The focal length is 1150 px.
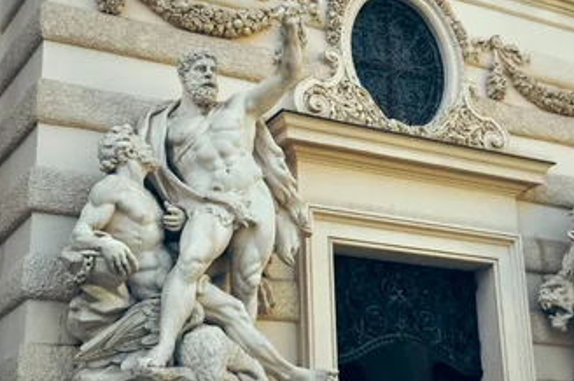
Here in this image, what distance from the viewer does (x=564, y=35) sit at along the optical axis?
1386 cm

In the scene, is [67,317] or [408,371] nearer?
[67,317]

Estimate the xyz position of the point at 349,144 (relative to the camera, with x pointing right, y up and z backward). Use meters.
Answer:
(0.61, 0.46, -11.35)

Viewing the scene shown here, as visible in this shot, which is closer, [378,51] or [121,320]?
[121,320]

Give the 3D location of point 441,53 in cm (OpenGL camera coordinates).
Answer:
(174, 154, -1282)

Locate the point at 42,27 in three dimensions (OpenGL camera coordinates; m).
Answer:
(-2.21, 1.48, -10.51)

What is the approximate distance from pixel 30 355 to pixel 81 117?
7.23 feet

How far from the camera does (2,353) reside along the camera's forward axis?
9.96 meters

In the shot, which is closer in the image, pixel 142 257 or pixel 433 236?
pixel 142 257

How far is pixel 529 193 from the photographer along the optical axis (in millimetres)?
12730

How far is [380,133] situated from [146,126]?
2600 mm

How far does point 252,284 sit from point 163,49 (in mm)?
2571

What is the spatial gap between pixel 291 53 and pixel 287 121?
128 cm

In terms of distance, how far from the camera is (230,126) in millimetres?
9955

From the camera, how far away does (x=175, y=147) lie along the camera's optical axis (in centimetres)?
1005

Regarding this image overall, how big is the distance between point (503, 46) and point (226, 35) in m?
3.50

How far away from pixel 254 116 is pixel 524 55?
446 centimetres

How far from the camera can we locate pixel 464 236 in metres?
12.1

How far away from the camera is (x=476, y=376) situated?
12.1m

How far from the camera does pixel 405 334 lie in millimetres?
11796

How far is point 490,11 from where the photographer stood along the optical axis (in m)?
13.4
